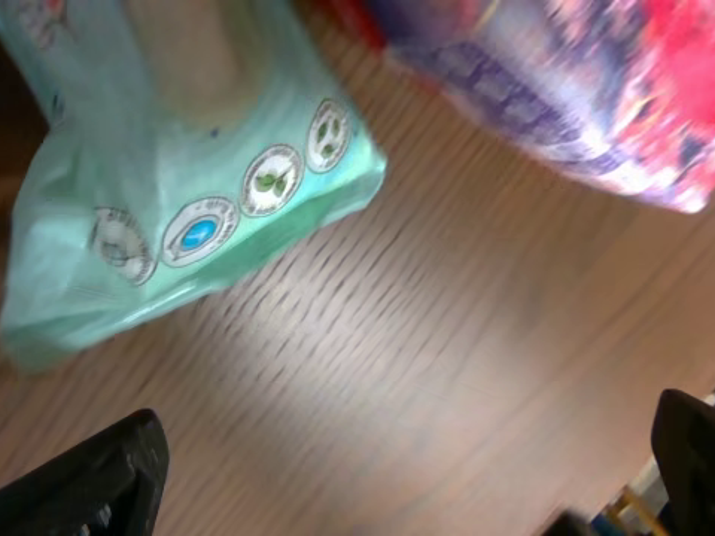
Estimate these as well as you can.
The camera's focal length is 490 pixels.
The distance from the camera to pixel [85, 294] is 86 millimetres.
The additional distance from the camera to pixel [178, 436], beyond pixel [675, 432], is 68 millimetres.
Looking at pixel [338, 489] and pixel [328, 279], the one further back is pixel [338, 489].
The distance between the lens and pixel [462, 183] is 152 millimetres.
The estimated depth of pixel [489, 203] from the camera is 161 millimetres.
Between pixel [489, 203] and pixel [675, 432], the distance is 94 millimetres.
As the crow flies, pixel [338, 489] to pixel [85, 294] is 149 millimetres.
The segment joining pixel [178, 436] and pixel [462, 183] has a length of 118 millimetres.
